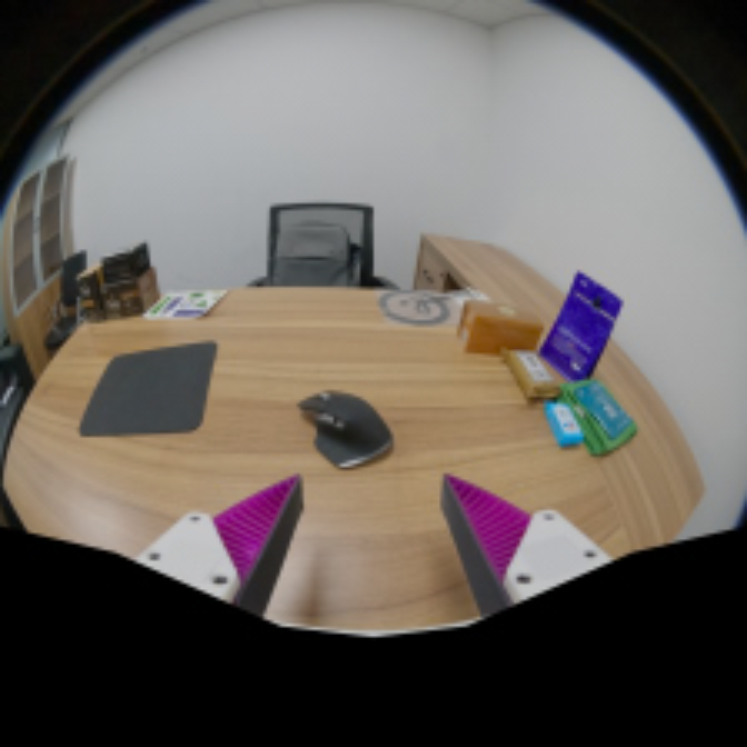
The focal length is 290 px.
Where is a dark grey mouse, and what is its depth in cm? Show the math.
Pixel: (348, 431)
Endpoints: (329, 391), (365, 463)
Size in pixels = √((365 − 329)² + (463 − 391)²) = 80 px
True size ≈ 9.4 cm
Depth = focal length × true size ÷ size in pixels = 290 × 9.4 ÷ 80 = 34.1 cm
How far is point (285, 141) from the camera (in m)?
1.20
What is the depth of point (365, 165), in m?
1.35
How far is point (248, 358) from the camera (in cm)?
44.3
